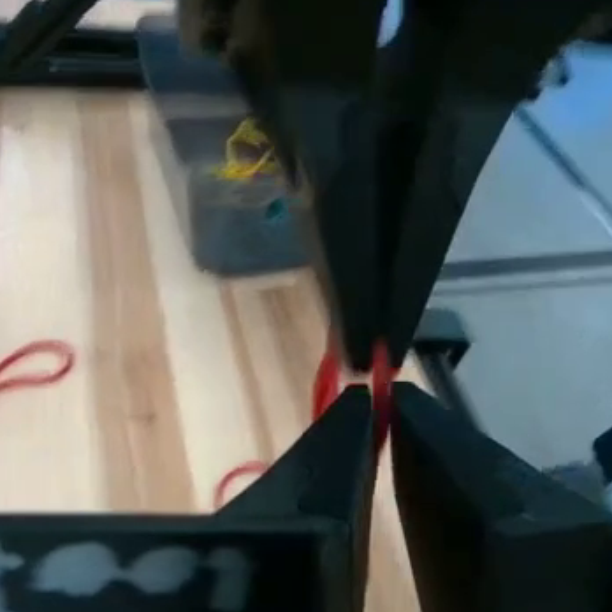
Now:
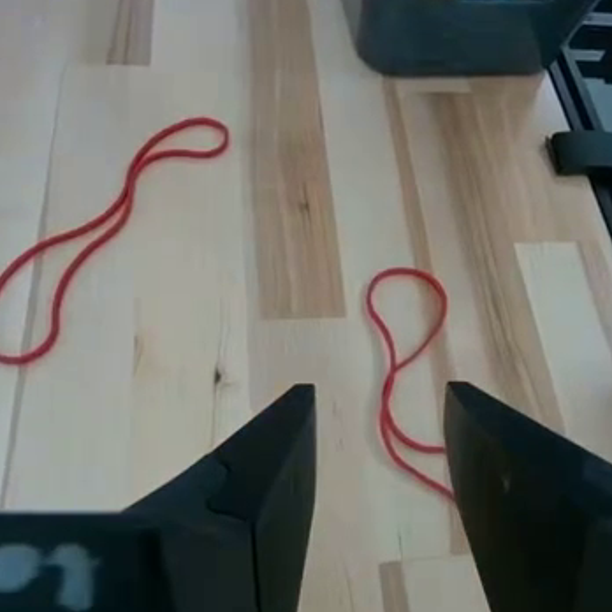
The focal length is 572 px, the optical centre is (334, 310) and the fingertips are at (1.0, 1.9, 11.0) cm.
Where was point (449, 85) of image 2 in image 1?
[278, 279]
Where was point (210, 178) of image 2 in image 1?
[54, 402]
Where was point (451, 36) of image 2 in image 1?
[271, 239]
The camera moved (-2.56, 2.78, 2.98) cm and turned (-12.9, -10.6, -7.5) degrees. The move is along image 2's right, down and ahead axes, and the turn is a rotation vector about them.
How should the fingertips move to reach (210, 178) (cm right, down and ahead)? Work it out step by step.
Same point in image 1: (54, 402)
Lens distortion: small
Without the rotation = (54, 402) rotated by (12.9, 10.6, 7.5) degrees = (176, 243)
Shift in y = 243 − 178 = 65 px
Pixels from centre = 243 − 310 = -67 px
Depth = (focal length × move down − pixels from centre × move ahead) ÷ shift = (572 × 2.78 − (-67) × 2.98) ÷ 65 = (1590.16 − (-199.66)) ÷ 65 = 1789.82 ÷ 65 = 27.5 cm
Right of the camera = (x − centre x) × depth ÷ focal length = (210 − 334) × 27.5 ÷ 572 = -6.0 cm
Down from the camera = (y − centre y) × depth ÷ focal length = (178 − 310) × 27.5 ÷ 572 = -6.3 cm
Offset = (right, down, depth) − fingertips = (-6.0, -6.3, 27.5) − (1.0, 1.9, 11.0) = (-7.0, -8.2, 16.5) cm
Would closing now pinch that exact spot? no
